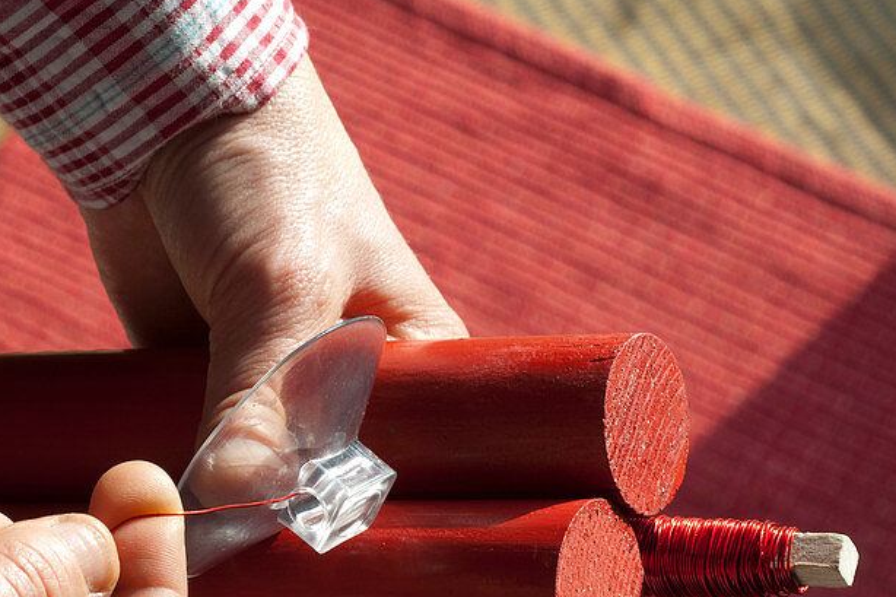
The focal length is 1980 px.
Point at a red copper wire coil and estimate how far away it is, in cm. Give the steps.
Location: (715, 558)
Edge pixels: (638, 549), (793, 564)
Span in the image = √((793 - 638)² + (564 - 549)²) = 156 px
Real span ≈ 3.2 cm
Depth = focal length × real span / span in the image = 1980 × 3.2 / 156 = 40.6 cm
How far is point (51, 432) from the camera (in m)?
0.438
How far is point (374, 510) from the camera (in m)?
0.410
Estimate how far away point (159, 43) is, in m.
0.447
